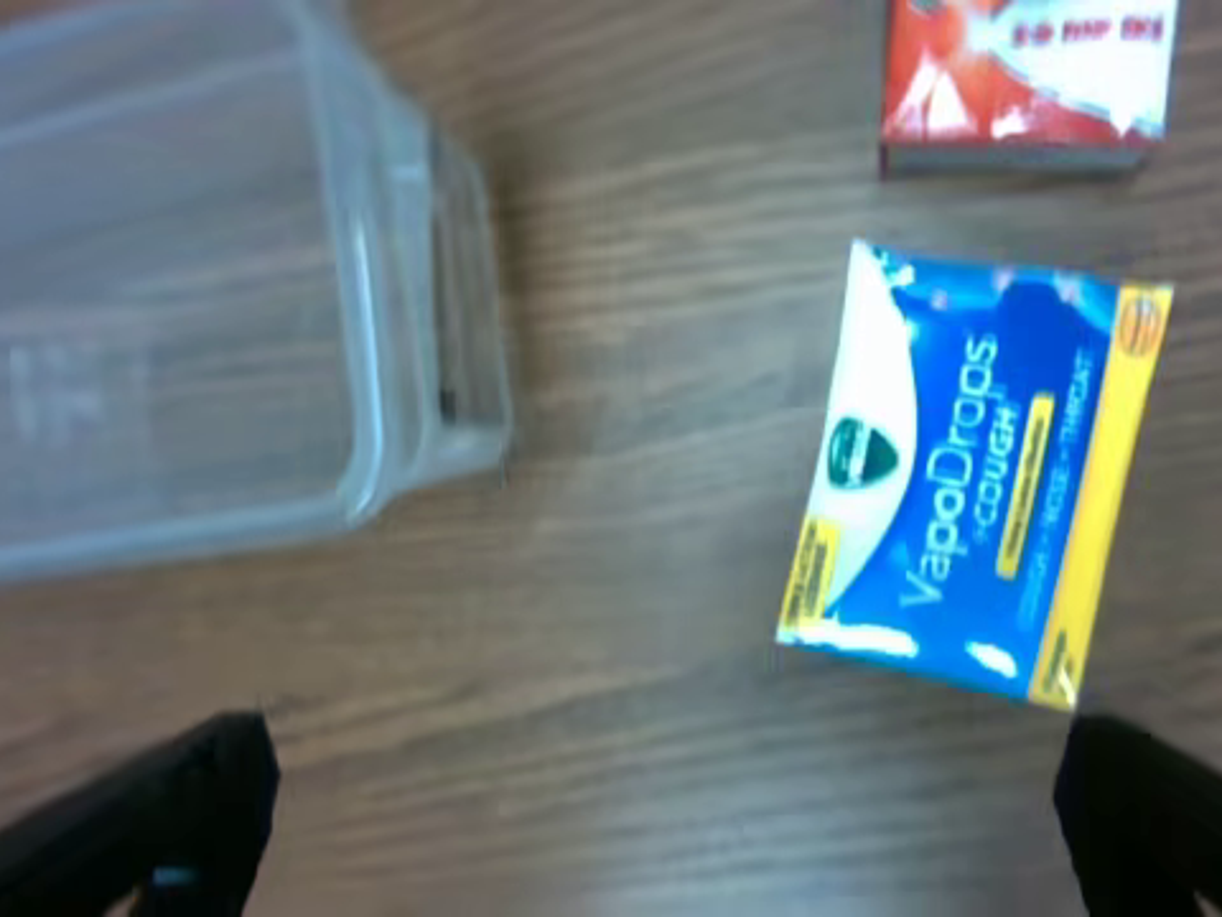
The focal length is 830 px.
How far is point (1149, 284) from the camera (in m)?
0.234
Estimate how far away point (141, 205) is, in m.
0.311
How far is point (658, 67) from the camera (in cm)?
26.4
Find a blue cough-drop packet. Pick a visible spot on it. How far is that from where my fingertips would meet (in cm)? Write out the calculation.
Where the fingertips would meet: pixel (652, 758), depth ≈ 9.5 cm
Blue cough-drop packet: pixel (976, 477), depth ≈ 21.6 cm
Forward = object depth - fingertip depth = 21.6 - 9.5 = 12.1 cm
Right of the fingertips ≈ 8.4 cm
Down from the fingertips ≈ -2.9 cm
Distance = √(forward² + right² + down²) = √(12.1² + 8.4² + (-2.9)²) = 15.0 cm
